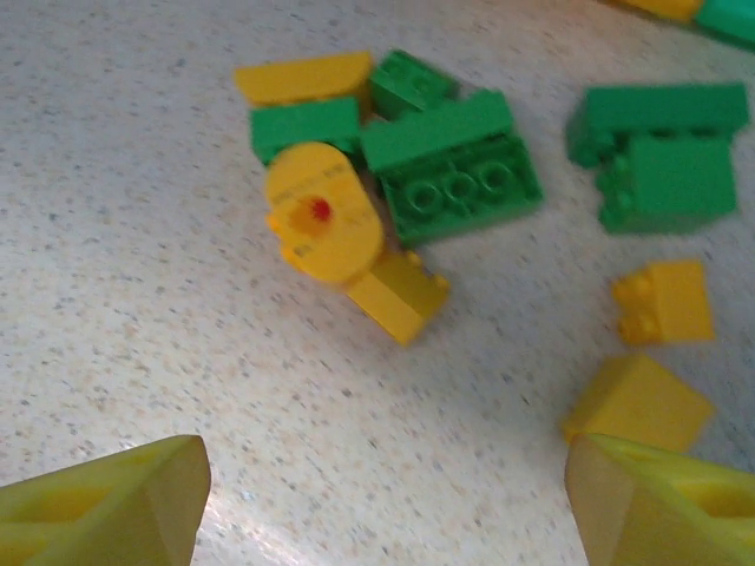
**Compared with the small yellow brick at pixel (662, 300), is the small green brick at pixel (405, 85) further right or left in the photo?**
left

**Going by the photo, to move the small green brick at pixel (405, 85) to where the larger green brick at pixel (669, 185) is, would you go right or left?**
right

**If the gripper moves 0.064 m forward, will its fingertips overshoot the larger green brick at pixel (669, 185)?**
Nope

